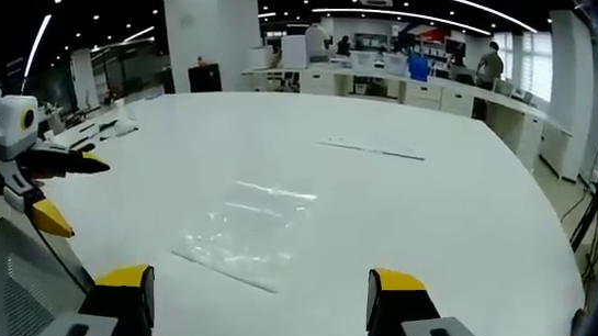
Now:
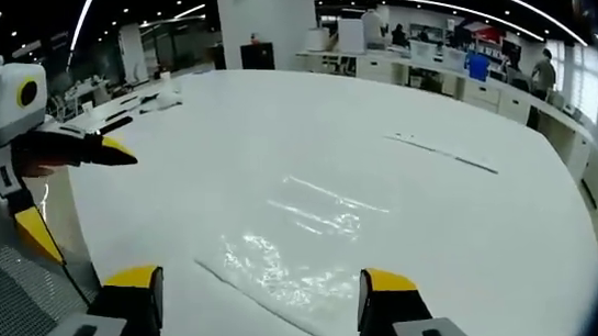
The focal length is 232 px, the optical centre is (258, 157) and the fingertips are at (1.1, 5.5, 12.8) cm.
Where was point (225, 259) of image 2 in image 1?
[193, 246]
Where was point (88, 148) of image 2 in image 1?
[72, 162]
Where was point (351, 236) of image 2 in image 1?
[294, 222]
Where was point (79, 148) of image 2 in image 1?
[65, 162]
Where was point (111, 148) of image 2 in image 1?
[91, 160]
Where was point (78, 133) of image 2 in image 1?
[63, 150]
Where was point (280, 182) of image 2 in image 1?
[231, 187]
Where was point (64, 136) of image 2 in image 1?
[53, 153]
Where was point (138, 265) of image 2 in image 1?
[129, 264]
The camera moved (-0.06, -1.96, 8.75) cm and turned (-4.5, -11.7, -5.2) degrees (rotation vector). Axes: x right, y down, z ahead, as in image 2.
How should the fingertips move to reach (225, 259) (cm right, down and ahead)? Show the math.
Match in image 1: (193, 246)
Lens distortion: small
Corrected for the turn = (193, 246) rotated by (4.5, 11.7, 5.2) degrees = (236, 219)
Shift in y = 219 − 259 = -40 px
Pixels from centre = 219 − 157 = 62 px
Depth = (focal length × move down − pixels from centre × move ahead) ÷ shift = (232 × (-1.96) − 62 × 8.75) ÷ (-40) = (-454.72 − 542.5) ÷ (-40) = -997.22 ÷ (-40) = 24.9 cm
Right of the camera ≈ -3.9 cm
Down from the camera ≈ 11.8 cm
Offset = (right, down, depth) − fingertips = (-3.9, 11.8, 24.9) − (1.1, 5.5, 12.8) = (-5.0, 6.3, 12.1) cm
Is that point where the fingertips would close? no
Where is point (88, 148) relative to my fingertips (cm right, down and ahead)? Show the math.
Match in image 1: (72, 162)
Lens distortion: too large to triangulate
Estimated depth ≈ 20.5 cm
Right of the camera ≈ -18.8 cm
Down from the camera ≈ -1.0 cm
Offset = (right, down, depth) − fingertips = (-18.8, -1.0, 20.5) − (1.1, 5.5, 12.8) = (-19.9, -6.5, 7.7) cm
Is that point where the fingertips would close? no
